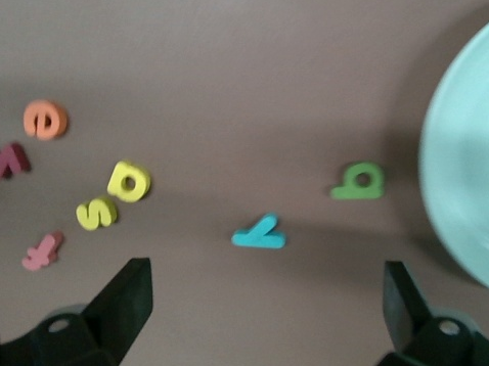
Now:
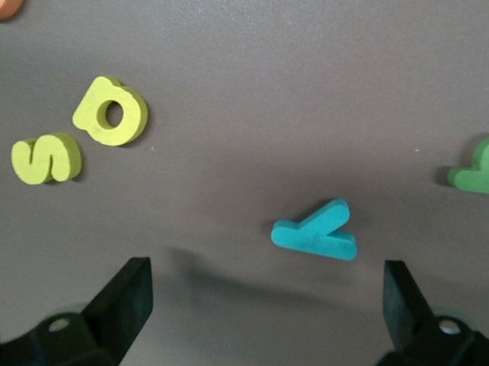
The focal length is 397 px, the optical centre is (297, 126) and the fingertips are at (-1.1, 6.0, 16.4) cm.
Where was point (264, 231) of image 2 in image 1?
[228, 238]
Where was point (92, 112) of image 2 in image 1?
[118, 183]
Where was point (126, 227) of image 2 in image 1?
[148, 247]
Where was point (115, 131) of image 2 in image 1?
[132, 192]
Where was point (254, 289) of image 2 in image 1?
[228, 274]
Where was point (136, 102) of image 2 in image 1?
[142, 173]
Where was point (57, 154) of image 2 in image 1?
[102, 210]
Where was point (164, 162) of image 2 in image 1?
[164, 206]
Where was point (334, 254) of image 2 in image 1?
[270, 245]
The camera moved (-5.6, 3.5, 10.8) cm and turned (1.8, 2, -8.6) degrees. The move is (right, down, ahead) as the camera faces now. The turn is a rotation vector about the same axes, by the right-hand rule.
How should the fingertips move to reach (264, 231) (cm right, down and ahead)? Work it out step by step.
Same point in image 1: (228, 238)
Lens distortion: small
Without the rotation = (228, 238) rotated by (-1.8, -2, 8.6) degrees = (196, 240)
Shift in x = 196 - 264 = -68 px
Pixels from centre = 196 - 297 = -101 px
Depth = (focal length * move right - pixels from centre * move ahead) / shift = (397 * (-5.6) - (-101) * 10.8) / (-68) = (-2223.2 - (-1090.8)) / (-68) = -1132.4 / (-68) = 16.7 cm
Right of the camera = (x - centre x) * depth / focal length = (264 - 297) * 16.7 / 397 = -1.4 cm
Down from the camera = (y - centre y) * depth / focal length = (231 - 126) * 16.7 / 397 = 4.4 cm
From the fingertips = (right, down, depth) - fingertips = (-1.4, 4.4, 16.7) - (-1.1, 6.0, 16.4) = (-0.3, -1.6, 0.3) cm
If I closed now, would that point be between the fingertips? maybe
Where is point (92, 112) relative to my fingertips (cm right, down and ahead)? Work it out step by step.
Same point in image 1: (118, 183)
Lens distortion: small
Without the rotation = (118, 183) rotated by (-1.8, -2, 8.6) degrees = (93, 168)
Shift in y = 168 - 112 = 56 px
Pixels from centre = 168 - 126 = 42 px
Depth = (focal length * move down - pixels from centre * move ahead) / shift = (397 * 3.5 - 42 * 10.8) / 56 = (1389.5 - 453.6) / 56 = 935.9 / 56 = 16.7 cm
Right of the camera = (x - centre x) * depth / focal length = (92 - 297) * 16.7 / 397 = -8.6 cm
Down from the camera = (y - centre y) * depth / focal length = (112 - 126) * 16.7 / 397 = -0.6 cm
From the fingertips = (right, down, depth) - fingertips = (-8.6, -0.6, 16.7) - (-1.1, 6.0, 16.4) = (-7.5, -6.6, 0.3) cm
If I closed now, would that point be between the fingertips? no
